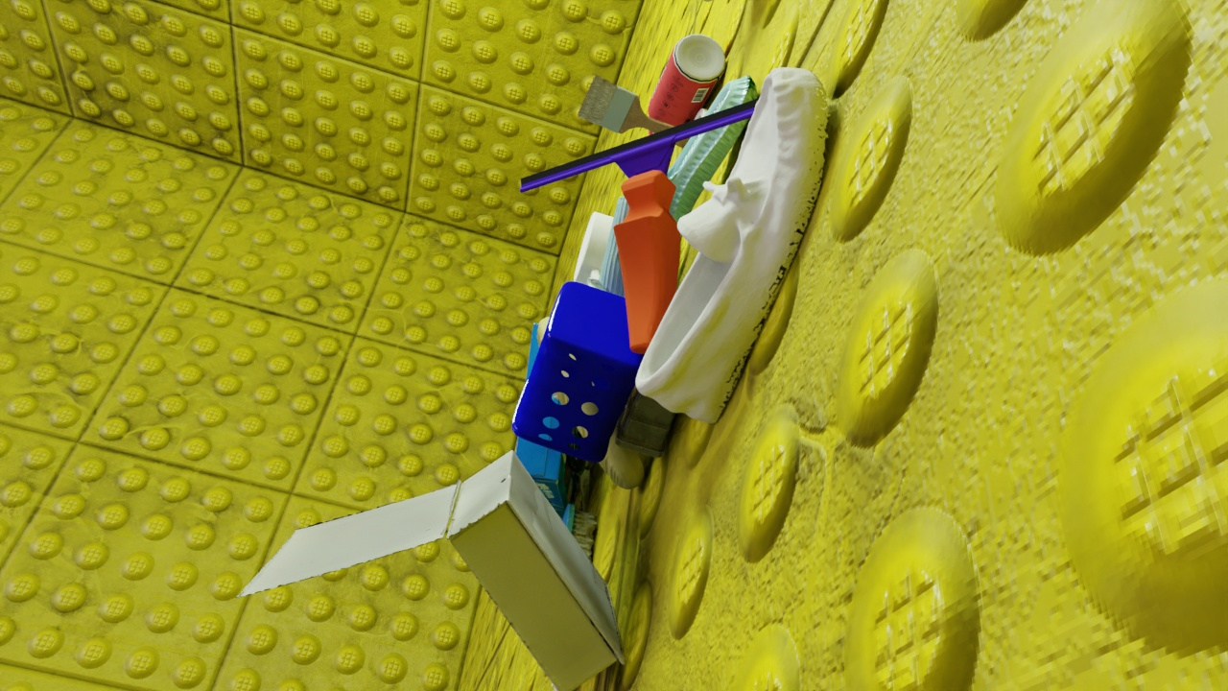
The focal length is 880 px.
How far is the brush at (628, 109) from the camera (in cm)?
88.9
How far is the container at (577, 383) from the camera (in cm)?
72.3
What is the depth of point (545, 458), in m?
1.06
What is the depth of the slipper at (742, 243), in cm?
59.5
